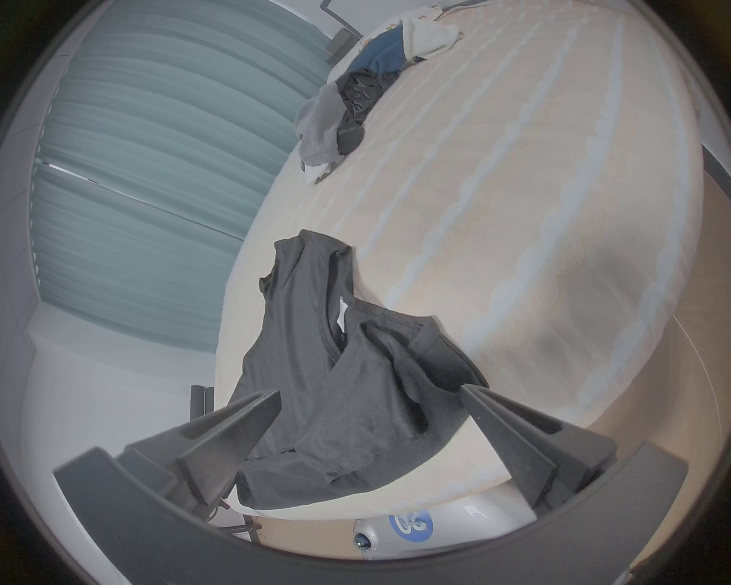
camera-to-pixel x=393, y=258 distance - 18.9 cm.
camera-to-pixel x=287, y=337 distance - 28.4 cm.
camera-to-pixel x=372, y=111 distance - 34.4 cm.
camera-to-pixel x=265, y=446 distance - 27.3 cm.
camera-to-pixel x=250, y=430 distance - 6.3 cm.
